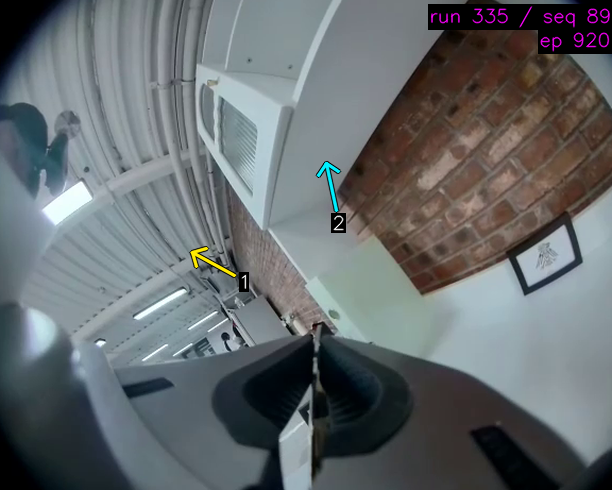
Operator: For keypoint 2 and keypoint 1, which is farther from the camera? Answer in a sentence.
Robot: Of keypoint 2 and keypoint 1, the more remote from the camera is keypoint 1.
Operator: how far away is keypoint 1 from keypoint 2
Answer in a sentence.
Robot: The actual distance between keypoint 2 and keypoint 1 is close to 329.9 cm.
